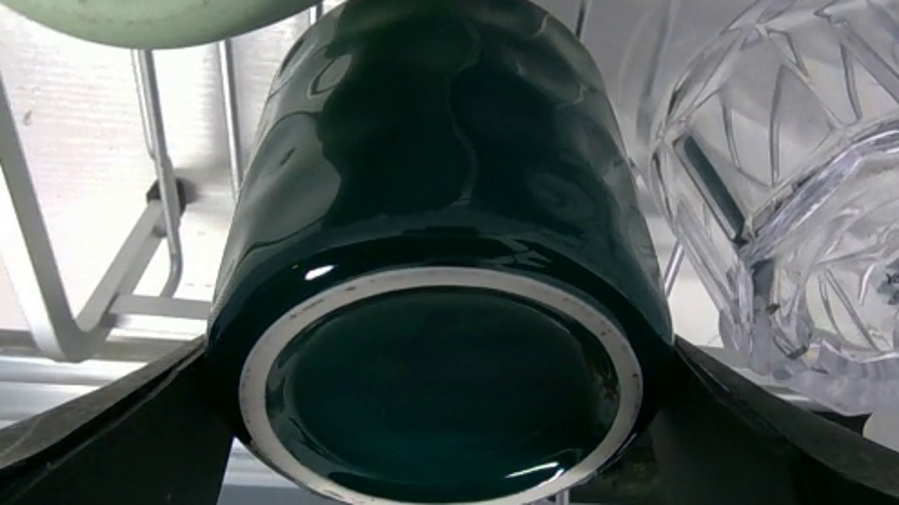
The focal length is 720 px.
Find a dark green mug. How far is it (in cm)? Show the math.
Position in the image: (440, 335)
Opposite edges: (214, 314), (634, 193)
Span in pixels = √((634 - 214)² + (314 - 193)²) = 437 px
Real span ≈ 7.3 cm
Depth = focal length · real span / span in pixels = 720 · 7.3 / 437 = 12.0 cm
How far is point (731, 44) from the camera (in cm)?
15.0
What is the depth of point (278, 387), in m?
0.12
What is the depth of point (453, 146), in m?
0.11
